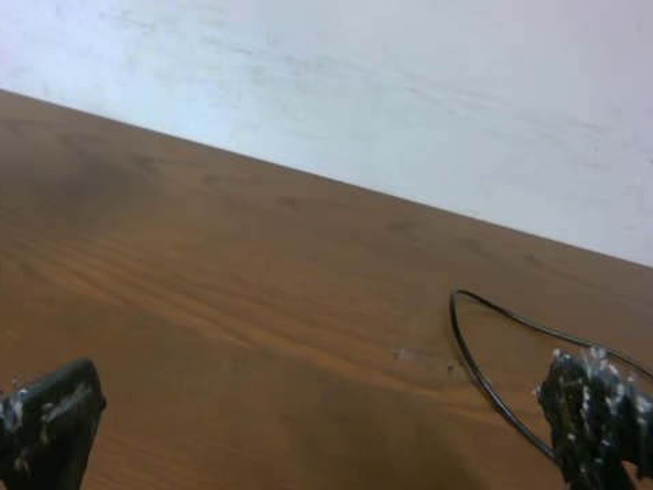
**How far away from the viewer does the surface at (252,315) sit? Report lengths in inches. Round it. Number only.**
14

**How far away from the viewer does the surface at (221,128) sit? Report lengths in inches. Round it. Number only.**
25

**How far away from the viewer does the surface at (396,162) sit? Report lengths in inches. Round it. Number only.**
24

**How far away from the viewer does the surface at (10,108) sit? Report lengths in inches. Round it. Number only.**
24

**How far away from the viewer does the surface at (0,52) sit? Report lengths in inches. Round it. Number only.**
25

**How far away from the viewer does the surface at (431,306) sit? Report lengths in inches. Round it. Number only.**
16

